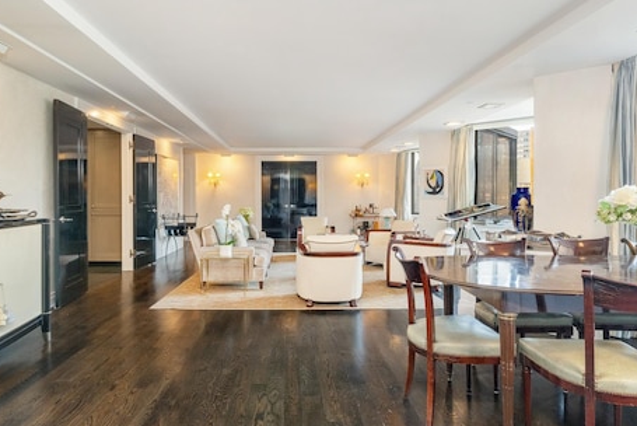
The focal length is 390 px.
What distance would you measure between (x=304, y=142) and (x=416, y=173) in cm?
342

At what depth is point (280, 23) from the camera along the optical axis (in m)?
3.27

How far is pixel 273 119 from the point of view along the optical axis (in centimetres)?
747

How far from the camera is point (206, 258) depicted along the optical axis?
5.46 metres

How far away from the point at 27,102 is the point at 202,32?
227 centimetres

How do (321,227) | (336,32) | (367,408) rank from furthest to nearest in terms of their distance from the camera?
(321,227) > (336,32) > (367,408)

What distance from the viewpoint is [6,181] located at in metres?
3.78

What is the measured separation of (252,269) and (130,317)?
1773mm

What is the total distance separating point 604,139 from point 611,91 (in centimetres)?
48

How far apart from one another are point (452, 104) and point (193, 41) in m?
3.80

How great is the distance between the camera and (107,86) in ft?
15.0

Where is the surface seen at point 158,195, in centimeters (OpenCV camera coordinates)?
(-353, -39, 842)

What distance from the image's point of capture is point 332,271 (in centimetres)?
469

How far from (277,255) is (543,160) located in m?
5.74

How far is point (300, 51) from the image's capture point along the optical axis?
396 centimetres

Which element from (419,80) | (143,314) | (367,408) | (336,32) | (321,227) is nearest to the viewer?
(367,408)

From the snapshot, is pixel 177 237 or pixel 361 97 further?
pixel 177 237

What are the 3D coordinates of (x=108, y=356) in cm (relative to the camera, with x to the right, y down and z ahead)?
(-174, 118, 317)

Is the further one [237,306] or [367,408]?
[237,306]

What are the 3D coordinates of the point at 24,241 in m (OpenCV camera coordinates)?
(-2.51, 0.24, 3.20)

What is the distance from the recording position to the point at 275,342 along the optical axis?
3.58 metres

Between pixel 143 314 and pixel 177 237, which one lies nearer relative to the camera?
pixel 143 314

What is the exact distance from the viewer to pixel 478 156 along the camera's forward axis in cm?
818
